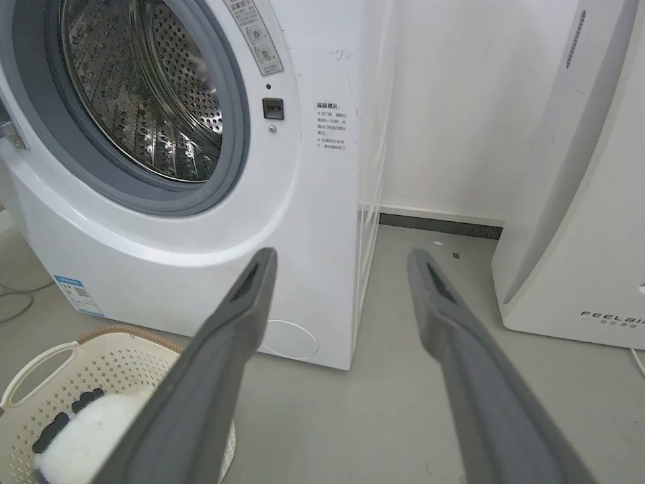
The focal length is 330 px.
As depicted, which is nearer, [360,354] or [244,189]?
[244,189]

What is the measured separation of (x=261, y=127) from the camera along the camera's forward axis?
37.3 centimetres

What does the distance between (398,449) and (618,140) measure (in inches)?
21.59

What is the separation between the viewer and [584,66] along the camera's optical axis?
43.4 cm

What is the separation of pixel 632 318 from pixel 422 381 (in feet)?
1.338

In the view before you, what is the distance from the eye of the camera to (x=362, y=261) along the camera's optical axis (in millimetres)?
565

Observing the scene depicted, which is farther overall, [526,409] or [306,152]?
[306,152]

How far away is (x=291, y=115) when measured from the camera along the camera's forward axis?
354 mm

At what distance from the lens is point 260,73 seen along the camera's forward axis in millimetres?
338

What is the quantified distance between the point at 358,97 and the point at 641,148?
0.389m

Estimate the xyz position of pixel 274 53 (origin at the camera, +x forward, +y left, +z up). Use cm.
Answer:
(32.2, 4.7, 18.5)

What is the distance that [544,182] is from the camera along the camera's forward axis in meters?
0.537

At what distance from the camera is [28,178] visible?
51.4 centimetres

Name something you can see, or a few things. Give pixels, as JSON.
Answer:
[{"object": "basket", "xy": [34, 376]}]

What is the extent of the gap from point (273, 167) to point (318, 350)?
13.38 inches

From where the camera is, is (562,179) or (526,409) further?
(562,179)

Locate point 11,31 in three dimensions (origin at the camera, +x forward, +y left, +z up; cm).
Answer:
(38.2, 37.1, 25.0)

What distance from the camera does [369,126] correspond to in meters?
0.392
